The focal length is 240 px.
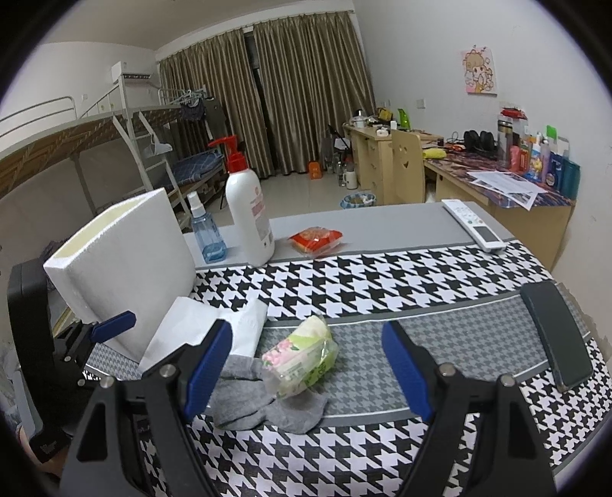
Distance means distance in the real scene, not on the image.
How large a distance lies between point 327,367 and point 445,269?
0.217 meters

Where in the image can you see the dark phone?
(555, 337)

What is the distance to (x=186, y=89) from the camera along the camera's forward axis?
275.4 centimetres

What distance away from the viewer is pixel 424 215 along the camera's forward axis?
1.380 feet

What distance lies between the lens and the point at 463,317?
0.722 ft

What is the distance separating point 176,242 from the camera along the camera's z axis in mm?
299

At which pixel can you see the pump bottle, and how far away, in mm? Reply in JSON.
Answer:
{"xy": [249, 214], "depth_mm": 316}

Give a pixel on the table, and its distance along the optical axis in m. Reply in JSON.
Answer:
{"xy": [383, 229], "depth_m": 0.396}

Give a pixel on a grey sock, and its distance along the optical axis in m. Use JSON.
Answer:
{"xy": [269, 410], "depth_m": 0.168}

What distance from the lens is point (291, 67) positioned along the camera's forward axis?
2656 mm

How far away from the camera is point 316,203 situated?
98.28 inches

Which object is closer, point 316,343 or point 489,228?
point 316,343

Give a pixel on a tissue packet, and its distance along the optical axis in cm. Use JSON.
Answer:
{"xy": [302, 363], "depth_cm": 16.8}

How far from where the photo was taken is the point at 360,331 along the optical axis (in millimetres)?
238

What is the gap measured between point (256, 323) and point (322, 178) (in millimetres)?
3230

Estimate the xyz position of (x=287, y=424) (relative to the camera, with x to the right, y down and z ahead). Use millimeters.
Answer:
(-16, 133, 156)

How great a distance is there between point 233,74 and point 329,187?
246.6cm

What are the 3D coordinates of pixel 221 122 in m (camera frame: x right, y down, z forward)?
(-1.320, -2.129, 3.005)

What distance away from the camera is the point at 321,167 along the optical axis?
343.1 centimetres

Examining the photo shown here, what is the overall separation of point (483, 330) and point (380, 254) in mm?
188

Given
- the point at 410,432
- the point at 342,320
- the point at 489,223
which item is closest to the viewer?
the point at 410,432

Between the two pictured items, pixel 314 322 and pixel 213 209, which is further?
pixel 213 209
